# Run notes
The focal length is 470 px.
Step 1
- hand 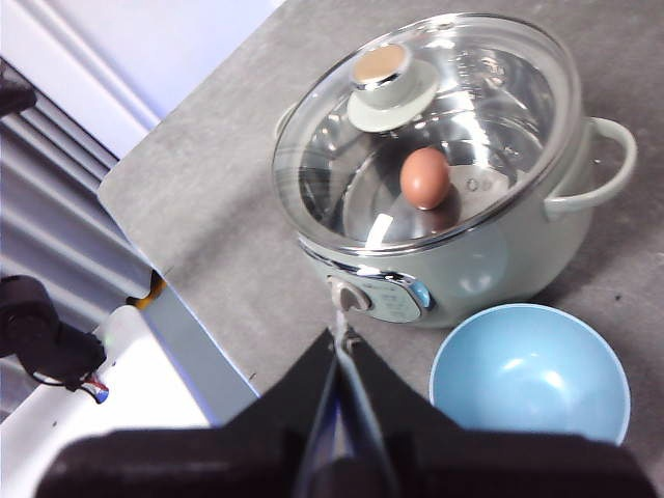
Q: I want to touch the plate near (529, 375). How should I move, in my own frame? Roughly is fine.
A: Move 138 mm right, 138 mm down and 169 mm forward.
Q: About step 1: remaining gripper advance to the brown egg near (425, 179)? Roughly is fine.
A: That'd be 260 mm.
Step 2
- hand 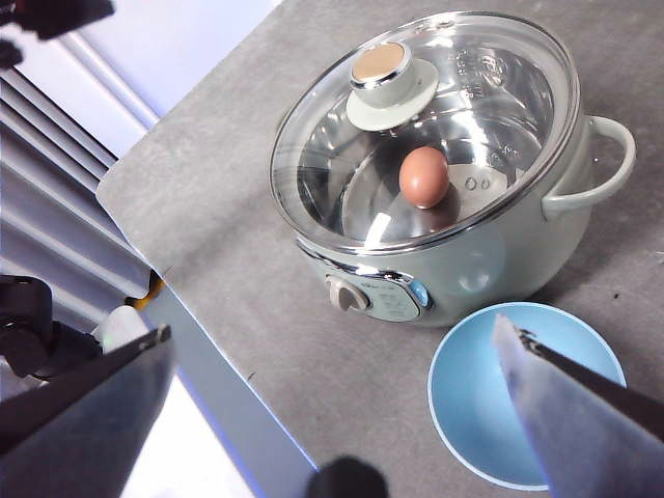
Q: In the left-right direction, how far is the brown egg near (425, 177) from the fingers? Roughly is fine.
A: Should be 70 mm right.
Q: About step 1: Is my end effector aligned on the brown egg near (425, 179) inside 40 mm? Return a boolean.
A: False
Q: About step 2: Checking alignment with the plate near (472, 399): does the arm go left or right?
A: Looks like right.
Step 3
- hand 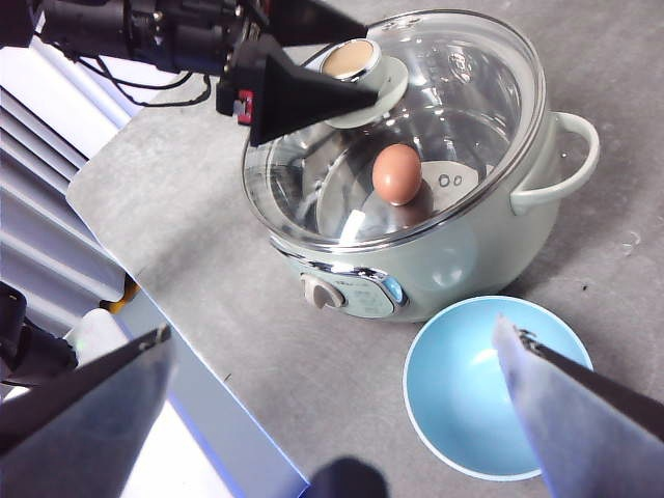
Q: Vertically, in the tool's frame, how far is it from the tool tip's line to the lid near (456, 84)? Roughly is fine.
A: Looks like 58 mm up.
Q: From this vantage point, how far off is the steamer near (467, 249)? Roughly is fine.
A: Roughly 311 mm.
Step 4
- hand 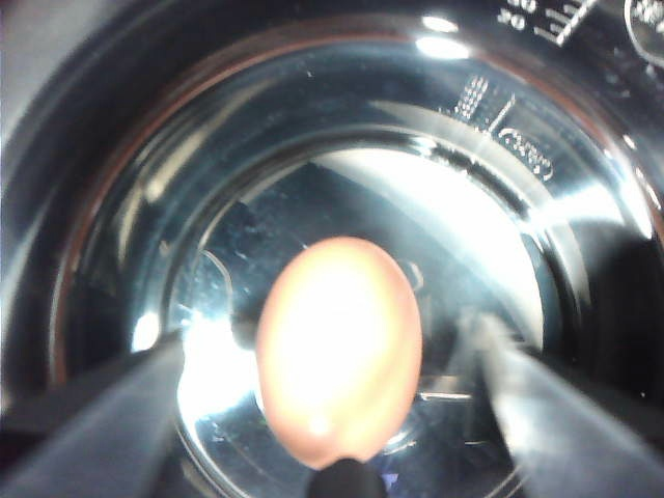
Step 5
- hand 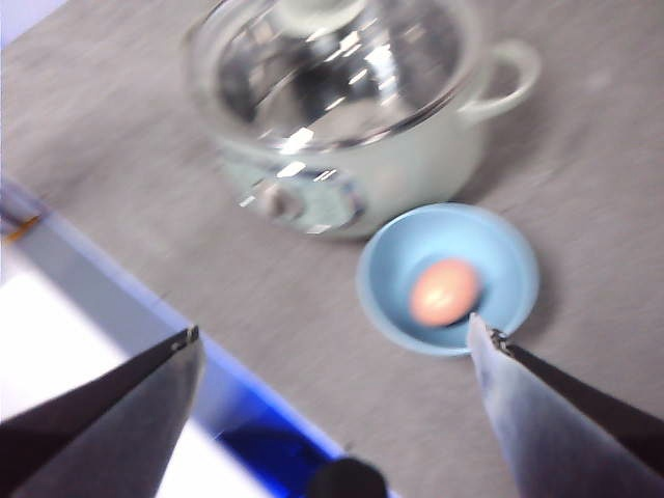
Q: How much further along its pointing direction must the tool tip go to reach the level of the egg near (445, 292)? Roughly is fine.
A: 198 mm in the pointing direction.
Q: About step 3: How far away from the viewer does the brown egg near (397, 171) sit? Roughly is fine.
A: About 383 mm from the camera.
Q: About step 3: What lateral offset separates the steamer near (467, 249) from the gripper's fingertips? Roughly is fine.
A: Something like 85 mm right.
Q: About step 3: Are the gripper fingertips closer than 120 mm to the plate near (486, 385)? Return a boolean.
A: False
